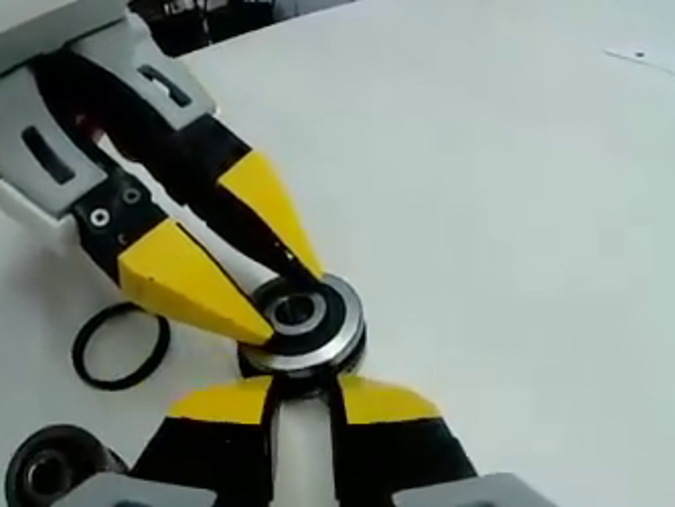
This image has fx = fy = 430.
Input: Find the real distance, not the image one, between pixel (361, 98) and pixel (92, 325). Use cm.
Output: I'd say 24.3 centimeters.
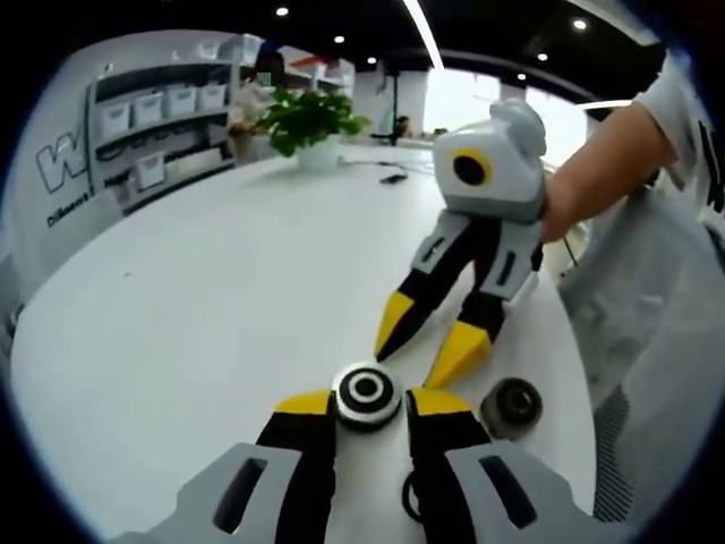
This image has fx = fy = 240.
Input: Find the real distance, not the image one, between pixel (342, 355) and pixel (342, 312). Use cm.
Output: I'd say 4.6 centimeters.
